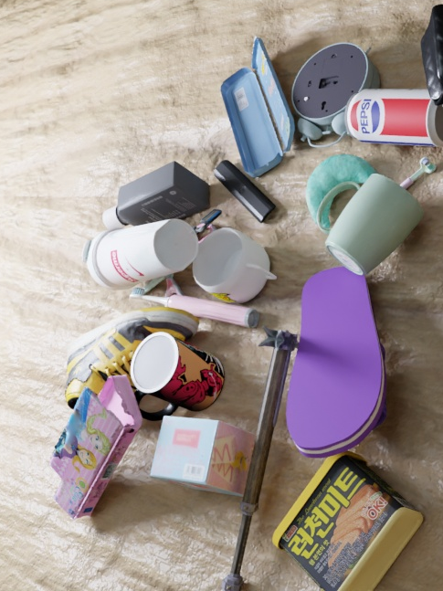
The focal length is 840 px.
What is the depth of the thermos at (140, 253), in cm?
121.0
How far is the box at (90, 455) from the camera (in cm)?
112.2
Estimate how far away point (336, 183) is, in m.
1.102
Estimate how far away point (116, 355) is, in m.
1.143
